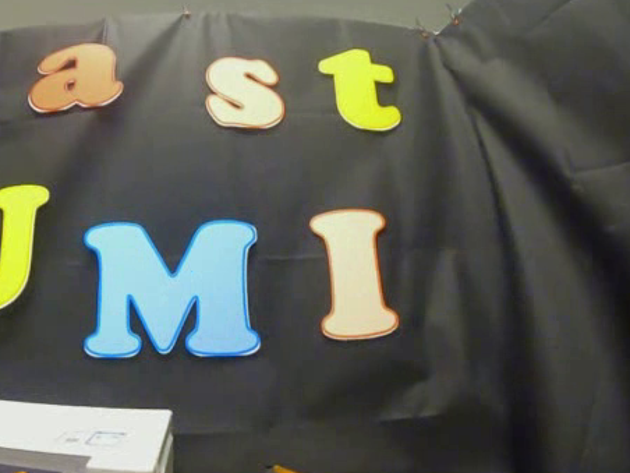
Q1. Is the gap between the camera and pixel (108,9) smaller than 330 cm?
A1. Yep.

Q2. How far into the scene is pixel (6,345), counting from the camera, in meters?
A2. Depth: 0.712 m.

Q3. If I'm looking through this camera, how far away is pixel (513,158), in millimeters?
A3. About 924 mm.

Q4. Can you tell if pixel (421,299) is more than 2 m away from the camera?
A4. Nope.

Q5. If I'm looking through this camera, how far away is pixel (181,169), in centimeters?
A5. Looks like 91.8 cm.

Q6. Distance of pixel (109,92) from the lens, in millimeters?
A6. Maybe 925 mm.

